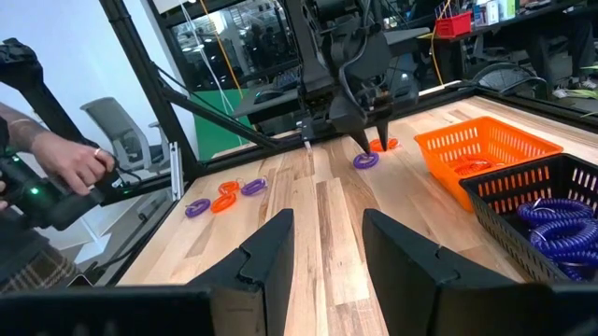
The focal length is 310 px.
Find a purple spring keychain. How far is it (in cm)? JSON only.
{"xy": [198, 206], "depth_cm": 60.0}
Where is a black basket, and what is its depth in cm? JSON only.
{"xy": [559, 176], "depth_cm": 31.0}
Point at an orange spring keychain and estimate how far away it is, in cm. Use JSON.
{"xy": [393, 143], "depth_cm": 59.1}
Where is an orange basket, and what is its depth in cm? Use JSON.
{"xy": [484, 139], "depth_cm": 44.5}
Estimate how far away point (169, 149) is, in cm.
73.5
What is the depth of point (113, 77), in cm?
281.7
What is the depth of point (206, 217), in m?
0.557
